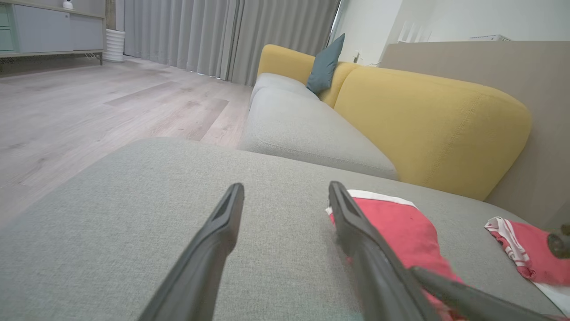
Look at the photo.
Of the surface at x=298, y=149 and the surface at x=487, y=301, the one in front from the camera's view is the surface at x=487, y=301.
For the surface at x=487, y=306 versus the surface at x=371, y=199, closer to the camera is the surface at x=487, y=306.
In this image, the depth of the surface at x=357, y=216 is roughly 81 millimetres.
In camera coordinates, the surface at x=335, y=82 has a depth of 1736 millimetres.
